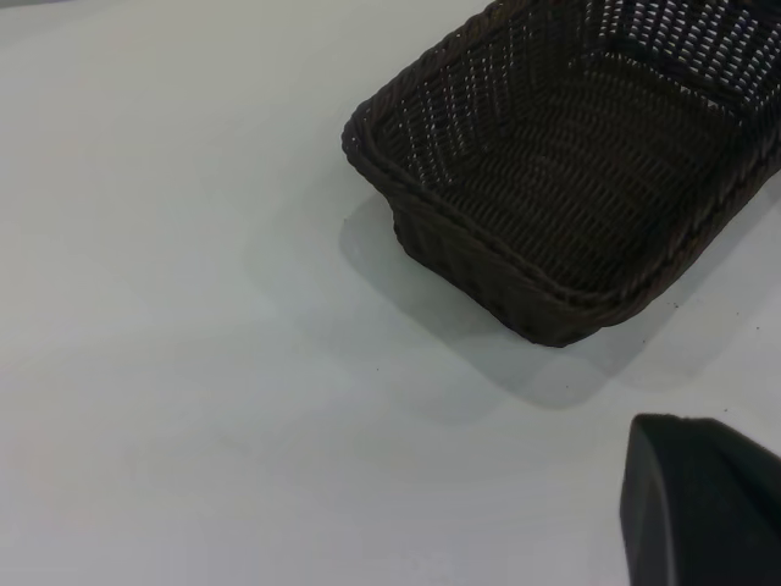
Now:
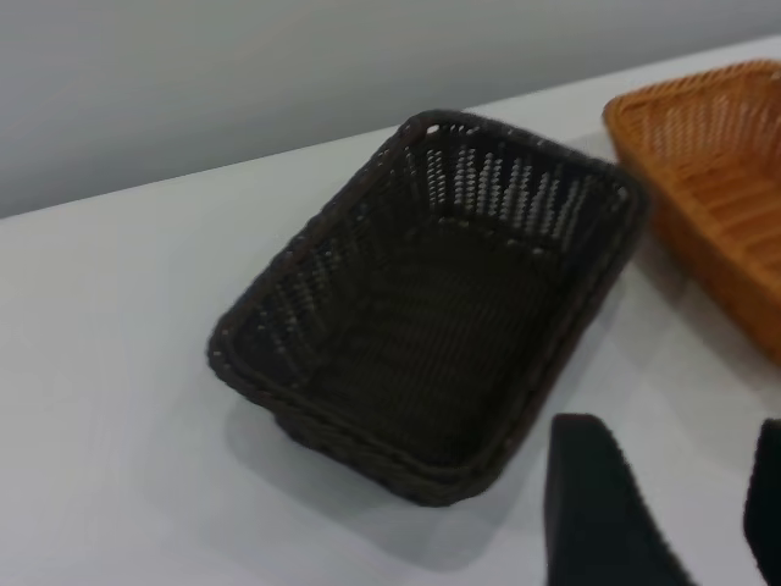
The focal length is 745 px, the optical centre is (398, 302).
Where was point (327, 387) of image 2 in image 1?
[454, 206]
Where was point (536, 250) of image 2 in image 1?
[711, 103]
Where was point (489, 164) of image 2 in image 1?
out of view
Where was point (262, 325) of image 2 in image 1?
[401, 123]
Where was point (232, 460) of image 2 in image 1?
[345, 263]
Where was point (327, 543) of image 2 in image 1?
[429, 359]
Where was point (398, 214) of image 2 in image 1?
[564, 35]
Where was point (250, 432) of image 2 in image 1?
[367, 239]
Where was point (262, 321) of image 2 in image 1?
[402, 119]
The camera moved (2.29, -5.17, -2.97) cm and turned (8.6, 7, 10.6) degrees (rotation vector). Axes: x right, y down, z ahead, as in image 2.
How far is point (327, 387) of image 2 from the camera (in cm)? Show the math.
Same point in image 1: (454, 206)
Lens distortion: small
With the camera's turn undone = (454, 206) rotated by (-8.6, -7, -10.6) degrees = (355, 318)
Shift in y = 318 - 387 = -69 px
Pixels from centre = 318 - 302 = 16 px
Depth = (focal length × move down - pixels from centre × move ahead) / shift = (745 × (-5.17) - 16 × (-2.97)) / (-69) = (-3851.65 - (-47.52)) / (-69) = -3804.13 / (-69) = 55.1 cm
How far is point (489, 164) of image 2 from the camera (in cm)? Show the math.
Same point in image 1: out of view, so can't triangulate
Depth by eye ≈ 65.6 cm
